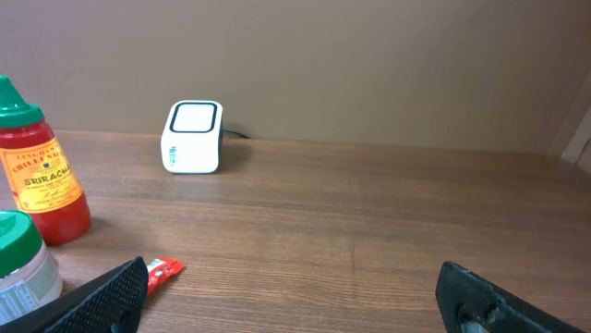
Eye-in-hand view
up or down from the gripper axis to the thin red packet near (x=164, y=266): down
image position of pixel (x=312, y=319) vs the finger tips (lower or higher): lower
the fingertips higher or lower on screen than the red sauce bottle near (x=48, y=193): lower
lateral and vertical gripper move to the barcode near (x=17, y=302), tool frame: left: 220 mm and down: 126 mm
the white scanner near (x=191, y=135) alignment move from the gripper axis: left: 163 mm and down: 83 mm
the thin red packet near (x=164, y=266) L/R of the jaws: left
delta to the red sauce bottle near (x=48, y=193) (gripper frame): left: 256 mm, down: 84 mm and forward: 196 mm
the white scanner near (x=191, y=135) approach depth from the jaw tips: 380 mm
